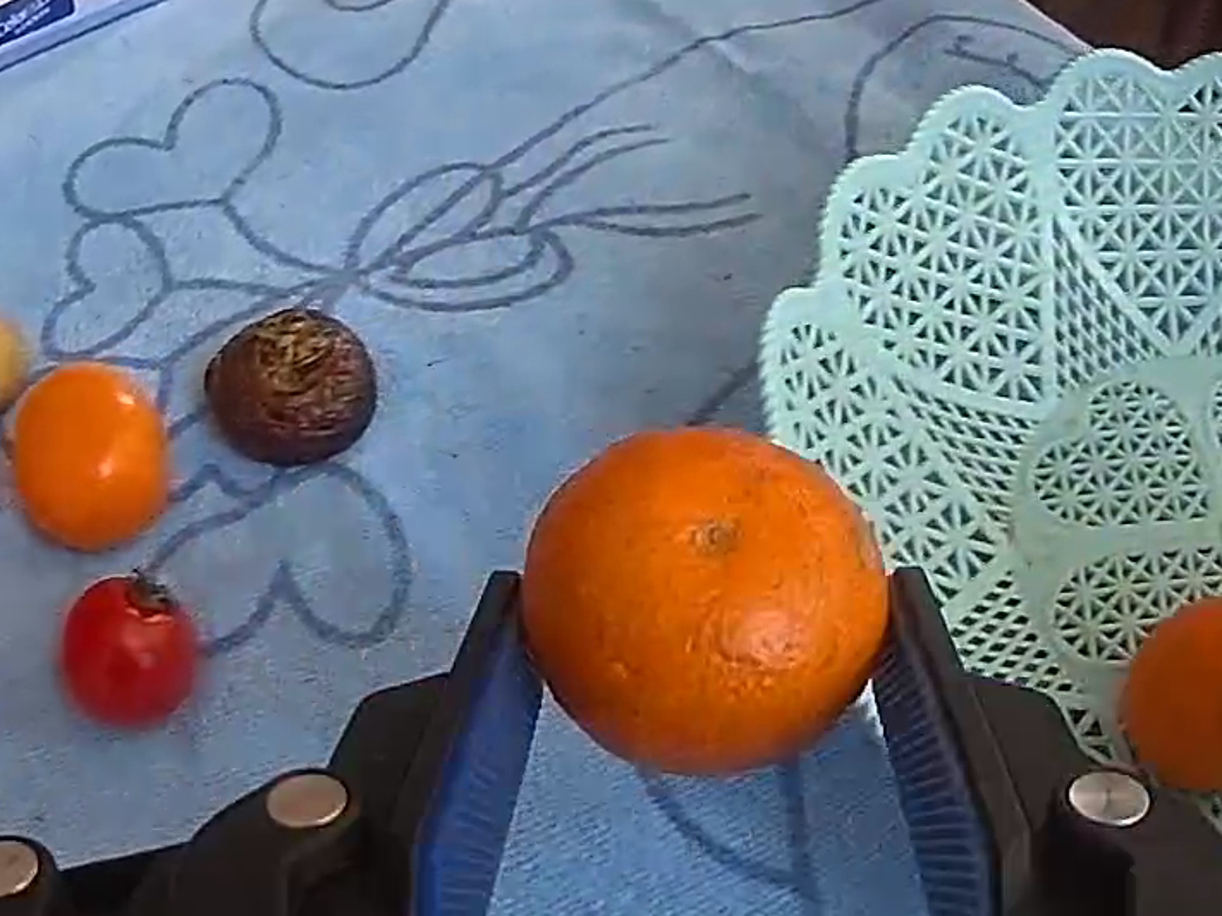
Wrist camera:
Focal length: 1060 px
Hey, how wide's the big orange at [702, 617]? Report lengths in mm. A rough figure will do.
37 millimetres.
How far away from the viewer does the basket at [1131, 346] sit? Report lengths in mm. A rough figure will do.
253 millimetres.
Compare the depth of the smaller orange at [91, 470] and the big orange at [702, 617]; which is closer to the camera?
The big orange.
